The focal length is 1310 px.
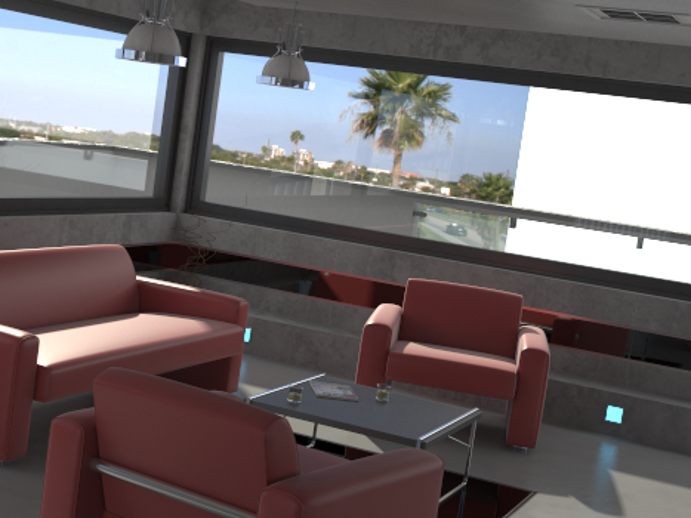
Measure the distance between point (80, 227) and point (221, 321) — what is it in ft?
5.53

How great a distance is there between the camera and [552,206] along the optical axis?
32.7ft

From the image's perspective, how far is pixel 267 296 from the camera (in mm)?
10632

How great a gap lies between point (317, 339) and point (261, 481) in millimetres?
5601

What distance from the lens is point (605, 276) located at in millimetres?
9787

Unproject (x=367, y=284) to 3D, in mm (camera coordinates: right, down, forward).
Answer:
(169, 202, 10317)

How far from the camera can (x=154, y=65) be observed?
10.4 meters

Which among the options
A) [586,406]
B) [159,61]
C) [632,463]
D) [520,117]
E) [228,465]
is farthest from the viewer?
[520,117]

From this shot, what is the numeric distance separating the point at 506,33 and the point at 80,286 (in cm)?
381

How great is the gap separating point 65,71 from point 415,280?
290cm

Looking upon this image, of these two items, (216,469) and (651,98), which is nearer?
(216,469)

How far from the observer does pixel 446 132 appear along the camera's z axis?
10.2 metres

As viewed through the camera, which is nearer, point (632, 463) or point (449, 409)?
point (449, 409)

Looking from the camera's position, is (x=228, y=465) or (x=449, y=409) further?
(x=449, y=409)

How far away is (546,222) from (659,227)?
0.81 meters

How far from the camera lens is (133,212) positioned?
10.4 metres

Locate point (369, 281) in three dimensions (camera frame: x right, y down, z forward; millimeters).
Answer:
(180, 179, 10309)

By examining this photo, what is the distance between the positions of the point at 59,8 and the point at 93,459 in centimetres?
493

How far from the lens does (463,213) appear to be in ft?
33.5

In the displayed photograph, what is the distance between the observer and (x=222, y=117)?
1092 cm

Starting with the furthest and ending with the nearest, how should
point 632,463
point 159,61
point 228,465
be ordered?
point 632,463
point 159,61
point 228,465

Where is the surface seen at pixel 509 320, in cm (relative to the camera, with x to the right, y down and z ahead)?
(111, 42, 908)

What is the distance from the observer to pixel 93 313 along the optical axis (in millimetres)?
8199
